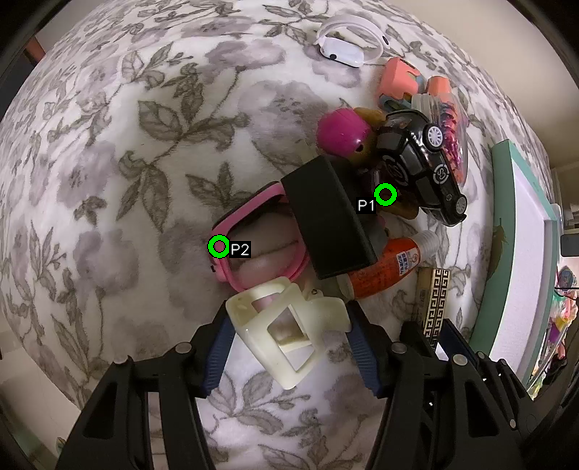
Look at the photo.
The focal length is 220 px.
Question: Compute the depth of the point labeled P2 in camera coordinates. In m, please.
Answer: ~0.110 meters.

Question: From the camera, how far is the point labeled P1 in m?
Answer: ~0.112 meters.

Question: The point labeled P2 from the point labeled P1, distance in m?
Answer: ~0.093 meters.

